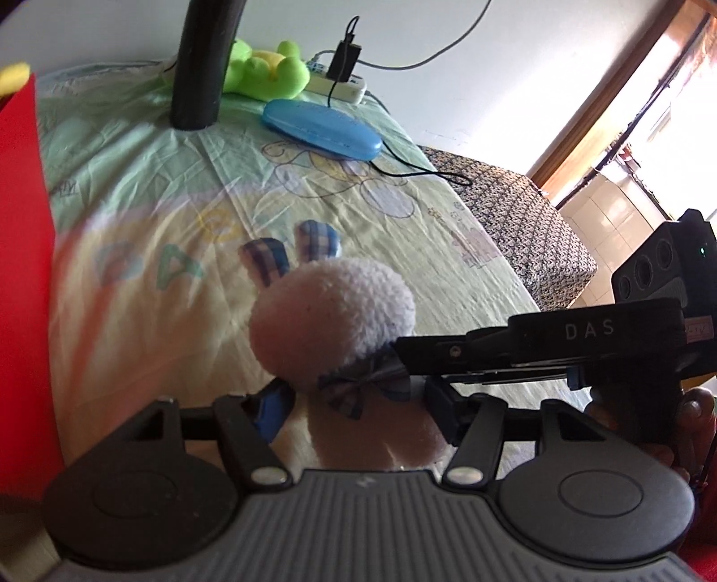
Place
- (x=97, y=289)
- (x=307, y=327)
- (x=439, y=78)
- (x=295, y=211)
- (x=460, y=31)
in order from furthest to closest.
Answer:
1. (x=439, y=78)
2. (x=460, y=31)
3. (x=295, y=211)
4. (x=97, y=289)
5. (x=307, y=327)

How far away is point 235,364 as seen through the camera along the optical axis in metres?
0.186

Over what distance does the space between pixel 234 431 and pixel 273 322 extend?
0.198ft

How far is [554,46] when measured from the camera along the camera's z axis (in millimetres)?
659

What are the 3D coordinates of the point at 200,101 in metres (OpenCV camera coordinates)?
(-0.181, -0.211, 0.279)

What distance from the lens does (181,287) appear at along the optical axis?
19.7 cm

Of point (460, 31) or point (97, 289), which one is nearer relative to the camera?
point (97, 289)

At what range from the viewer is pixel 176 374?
16.5 cm

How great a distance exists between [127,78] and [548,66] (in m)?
1.063

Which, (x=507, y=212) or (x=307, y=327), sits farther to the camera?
(x=507, y=212)

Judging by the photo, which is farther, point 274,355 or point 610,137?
point 610,137

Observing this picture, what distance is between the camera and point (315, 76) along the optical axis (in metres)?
0.450

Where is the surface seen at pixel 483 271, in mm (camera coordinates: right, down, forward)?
(127, -30, 358)

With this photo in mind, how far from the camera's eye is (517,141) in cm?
100.3

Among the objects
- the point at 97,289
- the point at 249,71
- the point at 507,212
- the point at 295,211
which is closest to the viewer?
the point at 97,289

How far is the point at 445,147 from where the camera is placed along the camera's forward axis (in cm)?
90.6

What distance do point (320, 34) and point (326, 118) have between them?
0.310 metres

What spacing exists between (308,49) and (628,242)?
2505 mm

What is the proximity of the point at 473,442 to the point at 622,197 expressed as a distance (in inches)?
107.36

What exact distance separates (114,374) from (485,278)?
13.73 inches

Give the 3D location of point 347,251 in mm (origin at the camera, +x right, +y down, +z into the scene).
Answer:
(-19, -40, 285)

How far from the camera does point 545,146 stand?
1.086 metres

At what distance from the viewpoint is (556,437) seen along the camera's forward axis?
72 mm
